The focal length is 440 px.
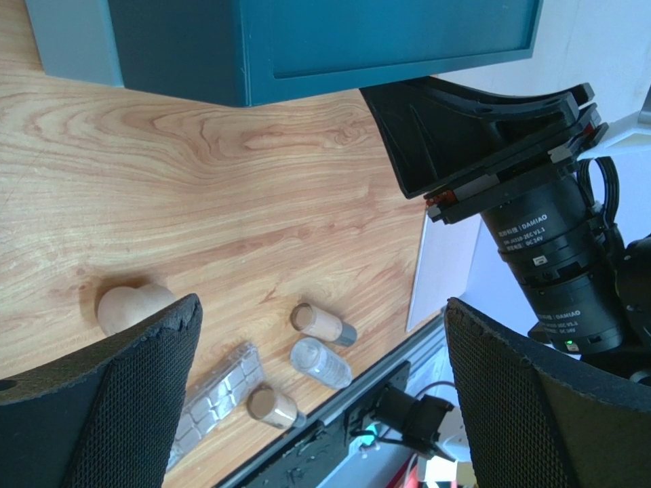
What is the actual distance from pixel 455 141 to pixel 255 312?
267 millimetres

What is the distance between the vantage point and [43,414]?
65 mm

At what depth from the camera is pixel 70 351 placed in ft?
0.964

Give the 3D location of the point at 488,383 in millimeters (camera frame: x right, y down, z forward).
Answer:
(40, 35, 109)

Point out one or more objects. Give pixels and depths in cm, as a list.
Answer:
- palette (215, 391): 40.4 cm
- tubes (324, 324): 49.2 cm

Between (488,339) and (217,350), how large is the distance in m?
0.339

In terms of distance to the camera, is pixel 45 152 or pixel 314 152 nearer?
pixel 45 152

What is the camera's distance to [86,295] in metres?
0.292

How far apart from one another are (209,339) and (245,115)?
19.9 cm

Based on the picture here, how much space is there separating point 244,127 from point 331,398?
0.432 metres

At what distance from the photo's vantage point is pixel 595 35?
18.91 inches

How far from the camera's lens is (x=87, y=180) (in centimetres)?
27.2

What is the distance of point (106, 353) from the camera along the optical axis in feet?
0.306

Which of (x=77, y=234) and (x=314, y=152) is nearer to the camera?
(x=77, y=234)

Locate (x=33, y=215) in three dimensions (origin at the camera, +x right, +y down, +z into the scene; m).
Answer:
(-0.170, -0.017, 0.253)

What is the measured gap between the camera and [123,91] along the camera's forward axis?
0.275 meters

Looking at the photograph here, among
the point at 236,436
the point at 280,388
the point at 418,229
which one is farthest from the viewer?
the point at 418,229

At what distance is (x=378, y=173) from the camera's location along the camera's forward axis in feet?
1.805
